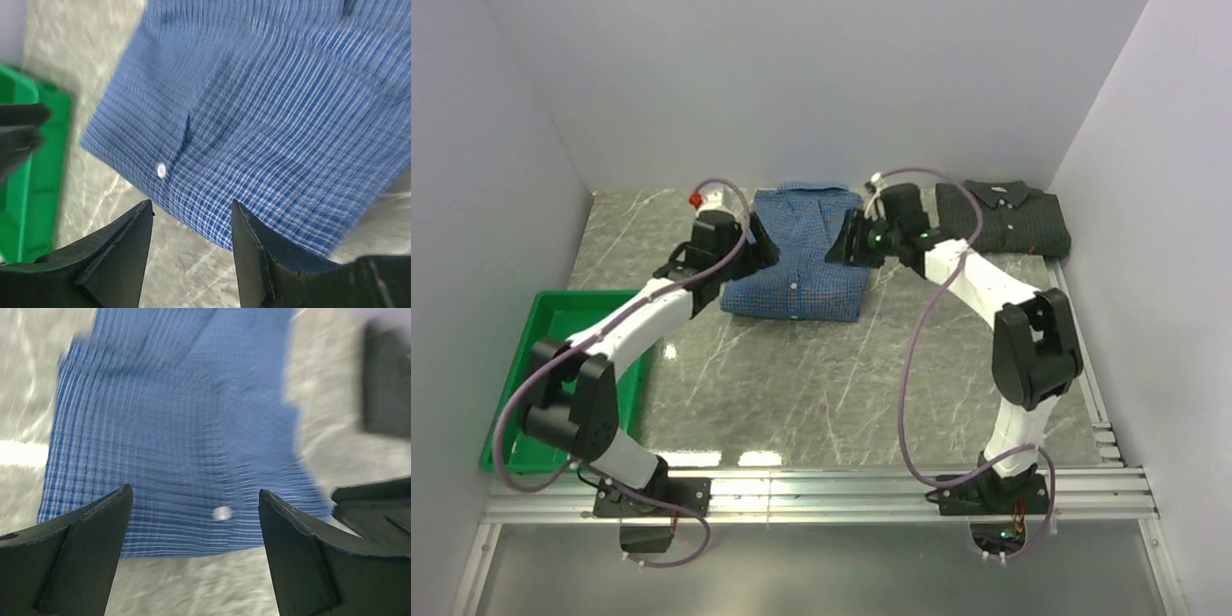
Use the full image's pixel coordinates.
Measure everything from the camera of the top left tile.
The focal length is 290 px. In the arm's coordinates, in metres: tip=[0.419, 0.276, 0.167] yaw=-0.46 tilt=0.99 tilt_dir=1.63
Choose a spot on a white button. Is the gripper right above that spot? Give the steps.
White button: at (161, 170)
Where the gripper would land: (255, 192)
Gap right in the picture ≈ -0.087 m
Gap up in the picture ≈ 0.014 m
Picture right, in the arm's axes = (cos(yaw), sin(yaw)) = (cos(-0.46), sin(-0.46)) = (0.896, -0.444)
Picture up, in the arm's axes = (-sin(yaw), cos(yaw)) = (0.444, 0.896)
Move = gap right * picture right + gap up * picture up = -0.087 * (0.896, -0.444) + 0.014 * (0.444, 0.896) = (-0.072, 0.051) m
Target = tip + move = (0.419, 0.276) + (-0.072, 0.051) = (0.347, 0.327) m
Distance to move = sqrt((-0.072)^2 + 0.051^2) = 0.088 m
Lined up (within 0.02 m)? 0.088 >= 0.02, so no
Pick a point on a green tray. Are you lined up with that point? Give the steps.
Green tray: at (44, 181)
Where the gripper would land: (255, 192)
Gap right in the picture ≈ -0.423 m
Gap up in the picture ≈ -0.020 m, ignoring height (the point only appears above the landing spot because of the viewpoint)
Picture right, in the arm's axes = (cos(yaw), sin(yaw)) = (cos(-0.46), sin(-0.46)) = (0.896, -0.444)
Picture up, in the arm's axes = (-sin(yaw), cos(yaw)) = (0.444, 0.896)
Move = gap right * picture right + gap up * picture up = -0.423 * (0.896, -0.444) + (-0.020) * (0.444, 0.896) = (-0.388, 0.170) m
Target = tip + move = (0.419, 0.276) + (-0.388, 0.170) = (0.031, 0.446) m
Distance to move = sqrt((-0.388)^2 + 0.170^2) = 0.424 m
Lined up (within 0.02 m)? 0.424 >= 0.02, so no
